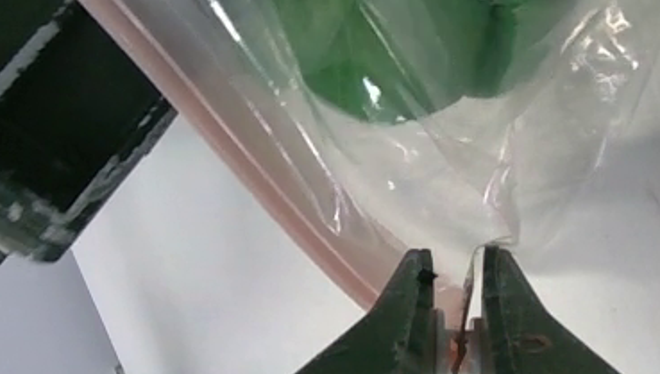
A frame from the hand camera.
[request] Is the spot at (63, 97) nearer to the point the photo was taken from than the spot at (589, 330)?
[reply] yes
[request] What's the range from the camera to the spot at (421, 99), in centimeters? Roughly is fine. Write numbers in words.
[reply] sixteen centimetres
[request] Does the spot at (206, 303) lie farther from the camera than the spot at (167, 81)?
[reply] yes
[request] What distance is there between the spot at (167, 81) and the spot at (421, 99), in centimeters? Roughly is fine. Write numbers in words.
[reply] five centimetres
